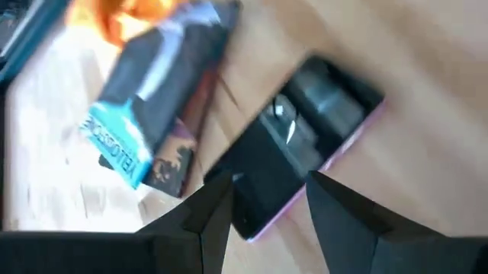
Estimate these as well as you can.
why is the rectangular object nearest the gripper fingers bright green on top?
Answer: It isn't green; its top is black.
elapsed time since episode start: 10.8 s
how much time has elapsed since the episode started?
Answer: 10.8 s have elapsed.
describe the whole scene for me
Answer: Two dark gripper fingers reach in from the bottom edge toward a flat black rectangular item on a light wood-toned surface. To its left are a dark packet with a light-blue end and a patterned dark item partly under it, with something orange near the top. The image is quite blurry overall.
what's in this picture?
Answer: A blurry wrist-camera view of a black rectangular object with pinkish edges between two dark gripper fingers, with a dark and light-blue packet and other items nearby on a light wood-toned surface.
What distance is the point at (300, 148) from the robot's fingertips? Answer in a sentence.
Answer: It measures 8.7cm.
